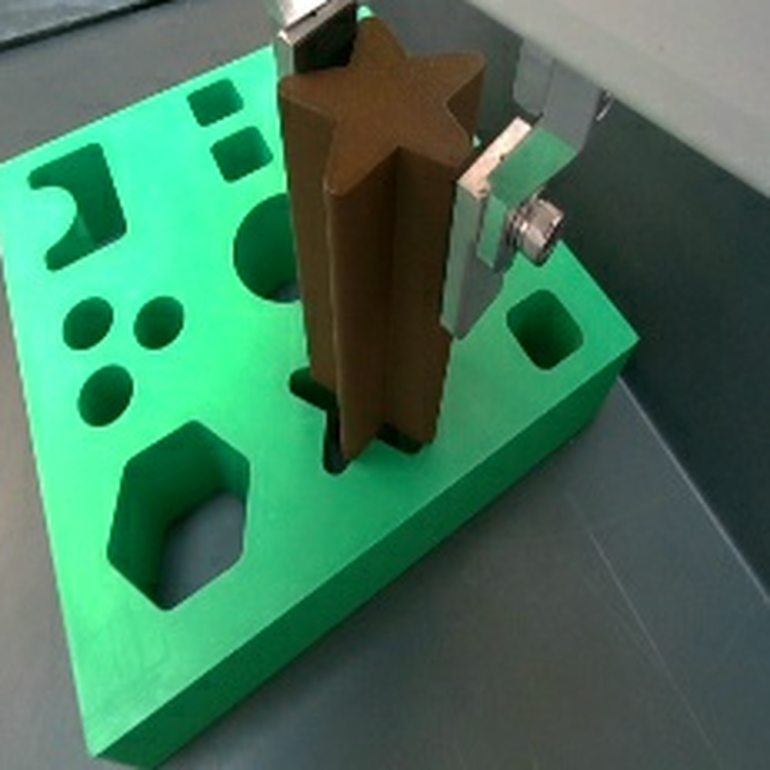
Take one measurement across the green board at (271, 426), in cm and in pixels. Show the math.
Actual size ≈ 24.1 cm
Opposite edges: (49, 144), (391, 579)
Size in the image = √((391 - 49)² + (579 - 144)²) = 553 px
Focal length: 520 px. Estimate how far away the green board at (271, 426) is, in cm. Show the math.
Distance = focal length × actual size / size in the image = 520 × 24.1 / 553 = 22.7 cm
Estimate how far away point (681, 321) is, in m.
0.236
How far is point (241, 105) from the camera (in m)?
0.301
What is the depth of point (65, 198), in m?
0.256
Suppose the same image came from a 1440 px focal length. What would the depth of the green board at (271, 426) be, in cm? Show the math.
Distance = focal length × actual size / size in the image = 1440 × 24.1 / 553 = 62.8 cm
